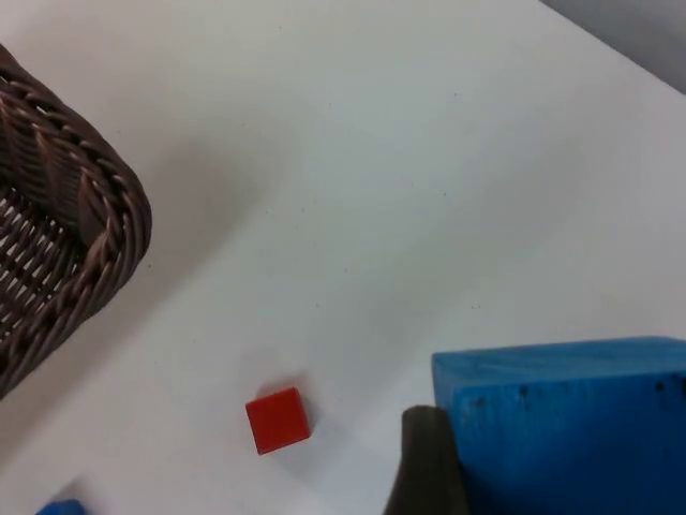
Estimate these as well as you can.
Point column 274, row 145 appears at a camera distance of 0.429 m.
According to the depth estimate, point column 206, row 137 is 0.432 m from the camera.
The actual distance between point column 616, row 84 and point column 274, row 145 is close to 0.229 m.
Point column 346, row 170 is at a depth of 0.425 m.
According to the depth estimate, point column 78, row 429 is 0.390 m from the camera.
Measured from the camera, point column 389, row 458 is 0.383 m away.
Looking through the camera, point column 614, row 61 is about 0.438 m away.
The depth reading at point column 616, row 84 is 0.435 m.
